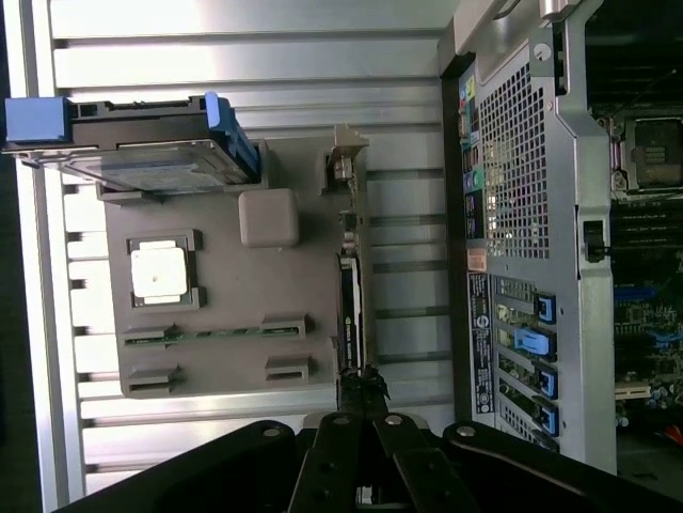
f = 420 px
Give an estimate of the distance between the gpu at (350, 310) and the grey tray at (229, 289).
a) 8.5 inches b) 4.8 inches
b) 4.8 inches
How far away from the viewer does the grey tray at (229, 289) sit?
a) 13.9 inches b) 20.2 inches
a) 13.9 inches
Calculate the distance from the point at (539, 174) to the point at (263, 141).
a) 1.7 inches b) 7.5 inches c) 3.6 inches
b) 7.5 inches
Depth of the gpu at (350, 310) from the viewer?
a) 23.1 inches b) 16.0 inches c) 7.7 inches d) 11.1 inches
d) 11.1 inches
Which object lies further away from the lens, the point at (263, 141) or the point at (539, 174)?
a) the point at (263, 141) b) the point at (539, 174)
a) the point at (263, 141)
Calculate the distance from the point at (414, 171) to the point at (411, 379).
a) 7.1 inches b) 11.1 inches
a) 7.1 inches
